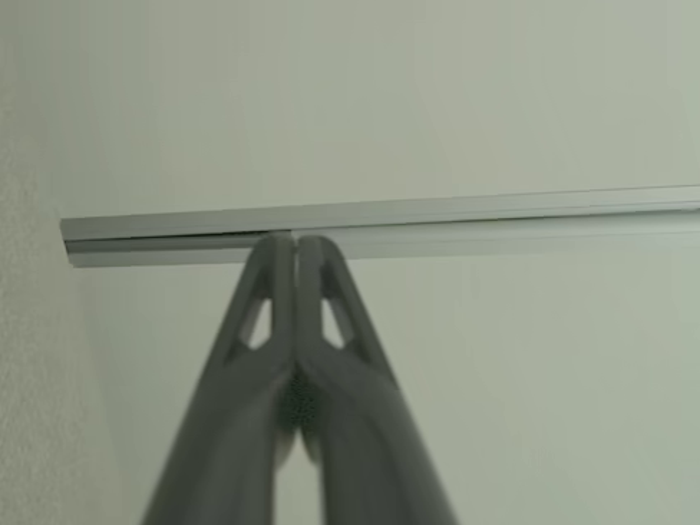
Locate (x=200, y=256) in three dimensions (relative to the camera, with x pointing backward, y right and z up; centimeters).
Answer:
(-75.7, -16.2, 0.8)

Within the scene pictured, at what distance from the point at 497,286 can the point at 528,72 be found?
0.784 feet

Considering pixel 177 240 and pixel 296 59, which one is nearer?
pixel 296 59

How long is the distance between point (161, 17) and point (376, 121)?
0.757 ft

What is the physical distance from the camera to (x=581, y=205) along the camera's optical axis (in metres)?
0.741

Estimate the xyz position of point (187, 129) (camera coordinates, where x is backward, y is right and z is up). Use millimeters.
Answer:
(-696, -164, 135)

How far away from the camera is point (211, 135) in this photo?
700 millimetres

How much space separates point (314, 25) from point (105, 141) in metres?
0.244

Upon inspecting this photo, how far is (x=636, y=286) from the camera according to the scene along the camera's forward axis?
31.06 inches

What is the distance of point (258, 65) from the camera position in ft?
2.185

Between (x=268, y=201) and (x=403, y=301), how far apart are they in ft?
0.631

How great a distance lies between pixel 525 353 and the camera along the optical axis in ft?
2.725

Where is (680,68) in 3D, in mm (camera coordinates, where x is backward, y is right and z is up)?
(-677, 319, 188)

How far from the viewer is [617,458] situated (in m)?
0.863

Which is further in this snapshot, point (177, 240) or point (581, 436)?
point (581, 436)

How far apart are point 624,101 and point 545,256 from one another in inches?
7.12

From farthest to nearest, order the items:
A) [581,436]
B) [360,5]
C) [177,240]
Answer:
[581,436] > [177,240] > [360,5]

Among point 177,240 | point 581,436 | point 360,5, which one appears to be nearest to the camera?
point 360,5

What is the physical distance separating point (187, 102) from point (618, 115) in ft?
1.407

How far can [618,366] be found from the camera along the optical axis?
2.722ft

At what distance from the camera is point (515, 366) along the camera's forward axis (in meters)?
0.838

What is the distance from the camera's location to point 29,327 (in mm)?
353
